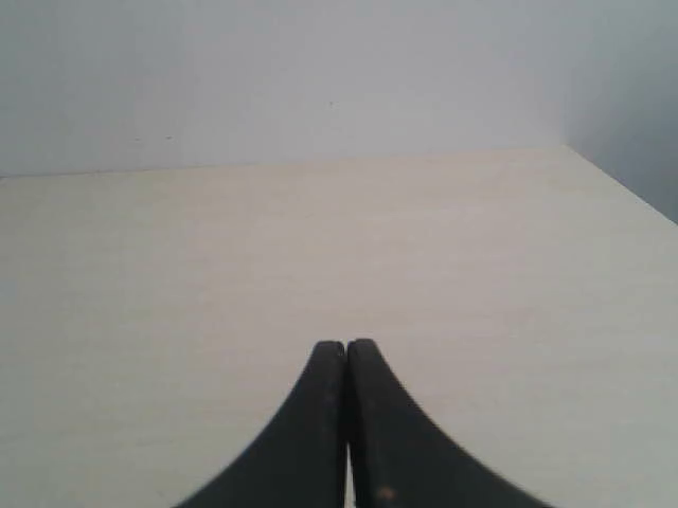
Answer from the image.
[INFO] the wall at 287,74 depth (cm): 63.9
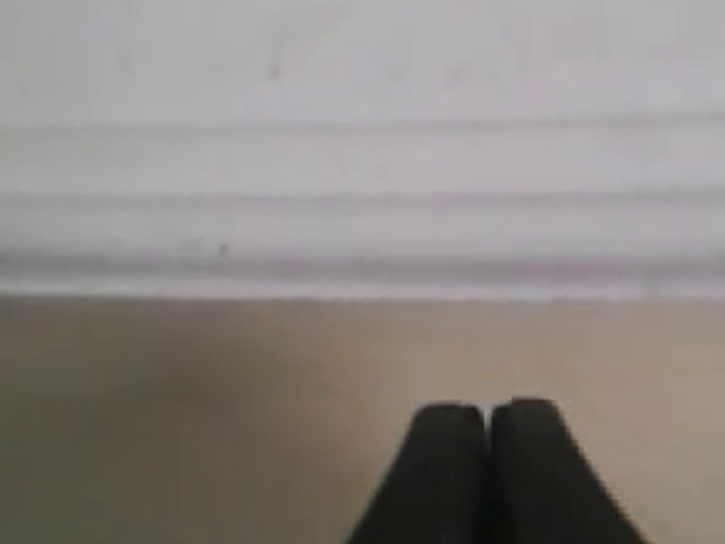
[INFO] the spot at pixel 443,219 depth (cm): 16.4
